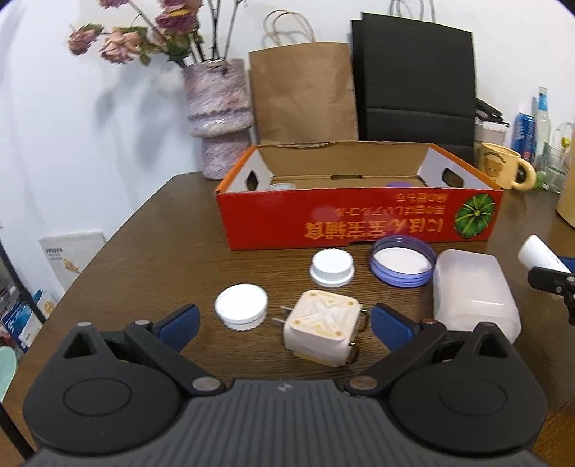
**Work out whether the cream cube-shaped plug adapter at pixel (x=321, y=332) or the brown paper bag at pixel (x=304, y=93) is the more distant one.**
The brown paper bag

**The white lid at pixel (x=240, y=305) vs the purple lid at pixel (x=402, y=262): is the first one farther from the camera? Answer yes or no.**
No

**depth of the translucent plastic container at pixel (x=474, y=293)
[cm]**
15 cm

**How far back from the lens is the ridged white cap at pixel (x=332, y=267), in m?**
0.24 m

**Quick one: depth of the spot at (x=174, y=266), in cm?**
28 cm

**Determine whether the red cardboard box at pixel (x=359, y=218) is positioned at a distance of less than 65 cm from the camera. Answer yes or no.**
Yes

